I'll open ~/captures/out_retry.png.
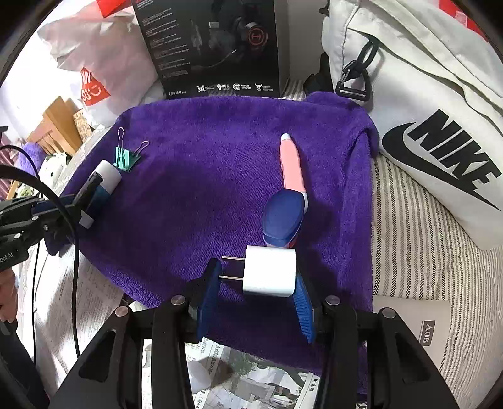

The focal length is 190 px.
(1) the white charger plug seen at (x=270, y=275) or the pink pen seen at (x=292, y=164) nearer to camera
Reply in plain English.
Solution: Weighing the white charger plug seen at (x=270, y=275) against the pink pen seen at (x=292, y=164) for camera distance, the nearer is the white charger plug.
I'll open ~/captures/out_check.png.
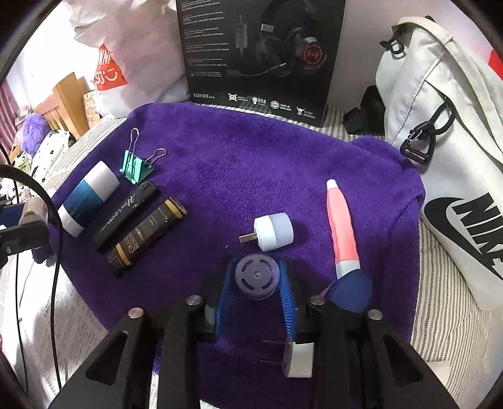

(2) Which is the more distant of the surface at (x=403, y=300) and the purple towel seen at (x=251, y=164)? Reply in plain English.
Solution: Checking the surface at (x=403, y=300) against the purple towel seen at (x=251, y=164), the farther from the camera turns out to be the purple towel seen at (x=251, y=164).
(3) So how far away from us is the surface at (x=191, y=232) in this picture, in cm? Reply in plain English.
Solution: The surface at (x=191, y=232) sits 14.2cm from the camera.
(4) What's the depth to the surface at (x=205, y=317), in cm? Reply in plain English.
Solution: The z-distance from the camera to the surface at (x=205, y=317) is 7.1cm.
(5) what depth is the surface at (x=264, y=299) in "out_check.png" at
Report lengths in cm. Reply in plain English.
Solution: The camera sees the surface at (x=264, y=299) in "out_check.png" at a depth of 11.6cm.
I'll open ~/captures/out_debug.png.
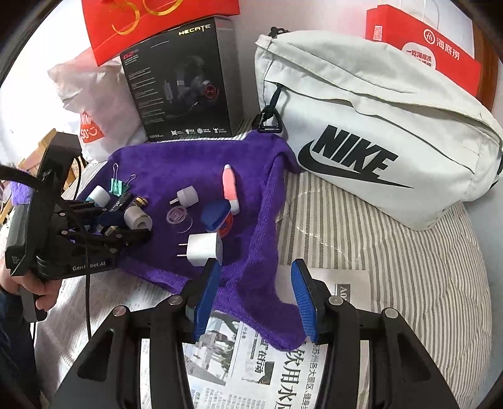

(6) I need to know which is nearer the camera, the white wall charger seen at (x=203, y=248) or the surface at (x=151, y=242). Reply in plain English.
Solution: Of the white wall charger seen at (x=203, y=248) and the surface at (x=151, y=242), nearest the camera position is the white wall charger seen at (x=203, y=248).
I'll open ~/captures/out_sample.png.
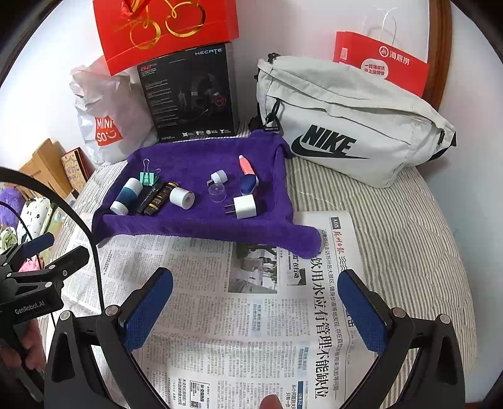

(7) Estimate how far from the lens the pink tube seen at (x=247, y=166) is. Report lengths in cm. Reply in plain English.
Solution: Along the camera's viewing axis, the pink tube seen at (x=247, y=166) is 34.3cm out.
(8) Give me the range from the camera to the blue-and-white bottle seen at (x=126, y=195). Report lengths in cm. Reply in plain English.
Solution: The distance between the camera and the blue-and-white bottle seen at (x=126, y=195) comes out to 29.2cm.
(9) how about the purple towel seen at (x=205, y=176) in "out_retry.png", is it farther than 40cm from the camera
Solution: No
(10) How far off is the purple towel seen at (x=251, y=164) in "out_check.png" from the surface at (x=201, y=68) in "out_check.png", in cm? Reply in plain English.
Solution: The surface at (x=201, y=68) in "out_check.png" and the purple towel seen at (x=251, y=164) in "out_check.png" are 17.9cm apart.
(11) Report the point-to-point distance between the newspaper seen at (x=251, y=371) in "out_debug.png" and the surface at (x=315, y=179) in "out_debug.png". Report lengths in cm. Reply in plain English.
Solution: The 3D distance between the newspaper seen at (x=251, y=371) in "out_debug.png" and the surface at (x=315, y=179) in "out_debug.png" comes to 24.1cm.
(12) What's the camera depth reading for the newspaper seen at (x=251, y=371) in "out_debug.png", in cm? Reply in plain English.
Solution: The range from the camera to the newspaper seen at (x=251, y=371) in "out_debug.png" is 12.1cm.
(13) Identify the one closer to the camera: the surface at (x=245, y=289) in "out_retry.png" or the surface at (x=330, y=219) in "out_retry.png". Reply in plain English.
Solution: When the surface at (x=245, y=289) in "out_retry.png" and the surface at (x=330, y=219) in "out_retry.png" are compared by distance to the camera, the closer is the surface at (x=245, y=289) in "out_retry.png".
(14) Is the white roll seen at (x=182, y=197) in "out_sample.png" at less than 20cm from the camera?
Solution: No
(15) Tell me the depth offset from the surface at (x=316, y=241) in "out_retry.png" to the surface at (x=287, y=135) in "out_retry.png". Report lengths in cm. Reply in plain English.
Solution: With the surface at (x=316, y=241) in "out_retry.png" set to zero depth, the surface at (x=287, y=135) in "out_retry.png" sits at 4.5cm.
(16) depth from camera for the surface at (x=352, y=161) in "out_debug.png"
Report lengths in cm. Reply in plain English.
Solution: The camera is separated from the surface at (x=352, y=161) in "out_debug.png" by 18.7cm.
